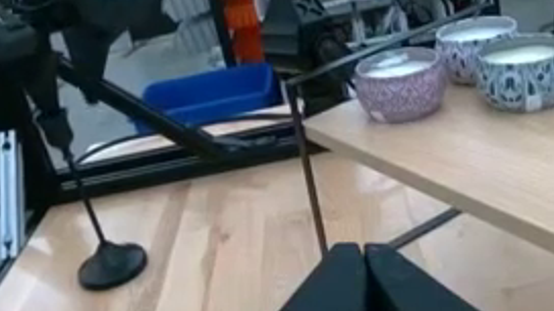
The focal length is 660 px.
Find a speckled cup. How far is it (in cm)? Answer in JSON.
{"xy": [400, 78], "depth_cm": 43.7}
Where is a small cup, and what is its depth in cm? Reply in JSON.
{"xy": [526, 61], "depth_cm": 40.9}
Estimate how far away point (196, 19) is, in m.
3.11
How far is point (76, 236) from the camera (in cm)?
74.0
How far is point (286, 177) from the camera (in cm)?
75.9
